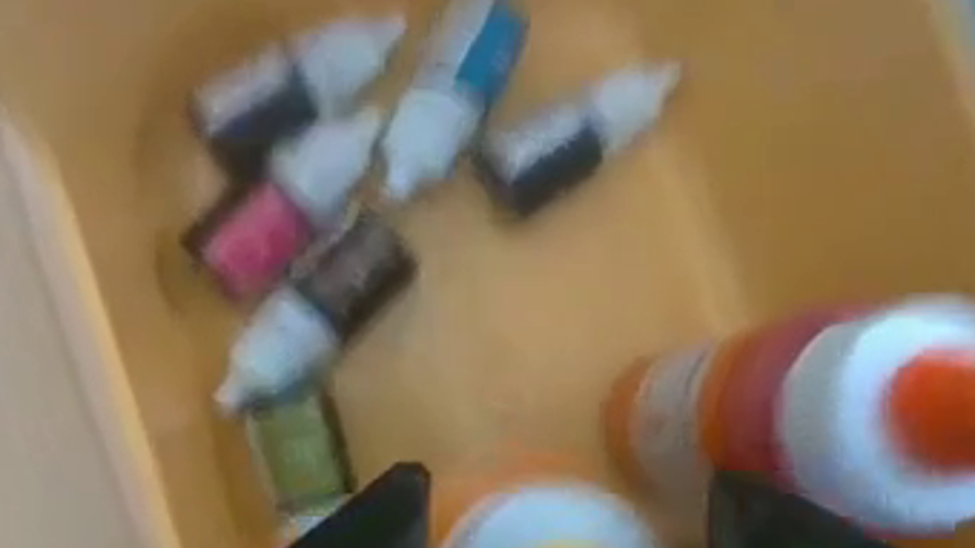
After swapping the white cap at [629, 96] with the white-capped vial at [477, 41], is the white-capped vial on the left or right side of the white cap at [629, 96], as seen by the camera?
a) right b) left
a)
If this photo were turned upside down, would the white cap at [629, 96] show up to the left or right of the white-capped vial?
a) left b) right
a)
